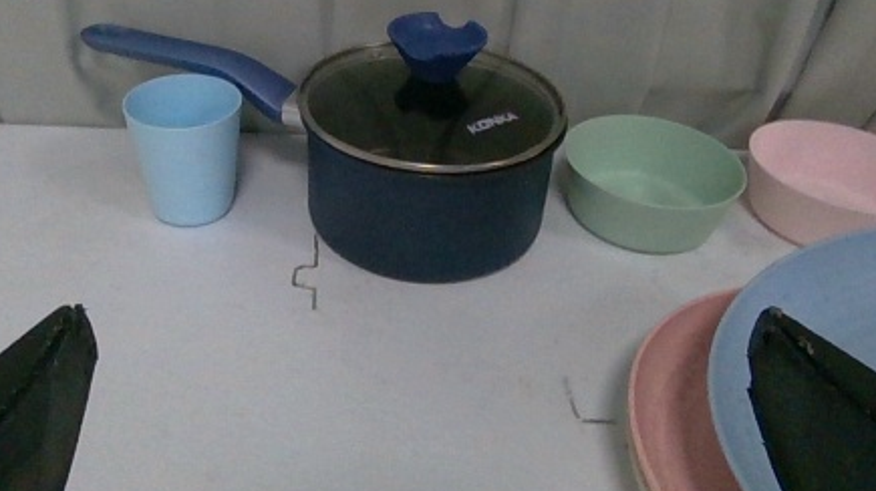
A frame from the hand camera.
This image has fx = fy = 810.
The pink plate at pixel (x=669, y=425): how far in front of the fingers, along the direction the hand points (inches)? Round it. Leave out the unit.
7
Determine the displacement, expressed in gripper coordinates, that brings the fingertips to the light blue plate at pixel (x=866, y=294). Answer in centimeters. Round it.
right by 27, then down by 20, then forward by 24
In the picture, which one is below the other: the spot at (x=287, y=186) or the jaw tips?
The jaw tips.
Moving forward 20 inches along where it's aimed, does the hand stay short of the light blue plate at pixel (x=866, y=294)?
No.
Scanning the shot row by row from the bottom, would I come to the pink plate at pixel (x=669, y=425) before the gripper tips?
Yes.
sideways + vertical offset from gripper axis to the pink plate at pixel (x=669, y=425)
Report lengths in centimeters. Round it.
right by 15, then down by 24
